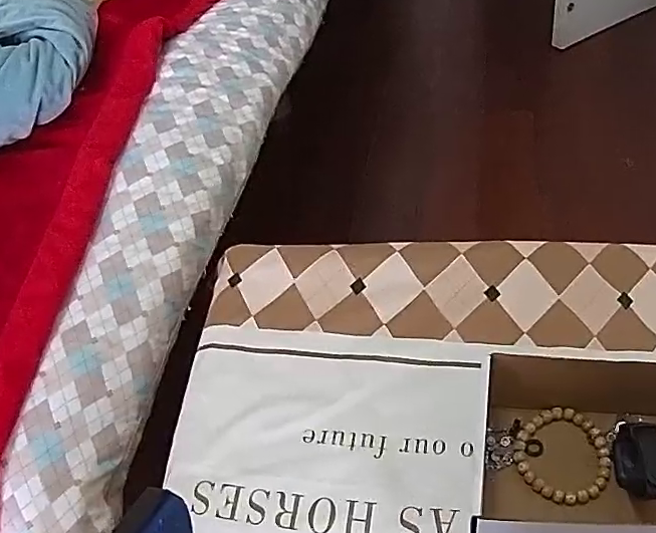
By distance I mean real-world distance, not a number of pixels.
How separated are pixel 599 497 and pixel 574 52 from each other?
153.8 cm

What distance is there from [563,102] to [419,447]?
1.257 m

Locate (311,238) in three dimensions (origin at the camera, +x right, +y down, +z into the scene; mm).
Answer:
(-33, -57, 1252)

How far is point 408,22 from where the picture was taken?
71.82 inches

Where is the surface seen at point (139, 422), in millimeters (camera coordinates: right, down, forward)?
(-183, 142, 555)

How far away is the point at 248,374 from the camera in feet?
1.693

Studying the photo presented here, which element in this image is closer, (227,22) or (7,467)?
(7,467)

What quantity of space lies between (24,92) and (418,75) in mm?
1161

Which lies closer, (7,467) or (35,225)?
(7,467)

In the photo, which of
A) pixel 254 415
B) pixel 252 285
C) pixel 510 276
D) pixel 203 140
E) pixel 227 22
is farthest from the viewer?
pixel 227 22

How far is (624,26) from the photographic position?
169.8 cm

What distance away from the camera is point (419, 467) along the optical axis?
1.428ft

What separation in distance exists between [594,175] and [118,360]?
1088mm

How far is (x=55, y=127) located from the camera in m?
0.742

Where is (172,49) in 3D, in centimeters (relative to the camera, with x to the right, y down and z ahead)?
(-23.8, -31.9, 85.6)

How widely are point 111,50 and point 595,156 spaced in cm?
103.8

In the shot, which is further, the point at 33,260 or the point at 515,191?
the point at 515,191

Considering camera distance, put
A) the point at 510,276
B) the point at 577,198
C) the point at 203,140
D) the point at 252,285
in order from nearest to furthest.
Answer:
the point at 510,276 < the point at 252,285 < the point at 203,140 < the point at 577,198

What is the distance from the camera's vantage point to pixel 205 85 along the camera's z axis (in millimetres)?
807

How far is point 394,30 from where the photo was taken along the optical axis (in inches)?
71.02

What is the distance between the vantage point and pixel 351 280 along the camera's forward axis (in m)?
0.566

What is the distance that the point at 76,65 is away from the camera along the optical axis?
714 mm

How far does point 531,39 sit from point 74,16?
4.502 ft
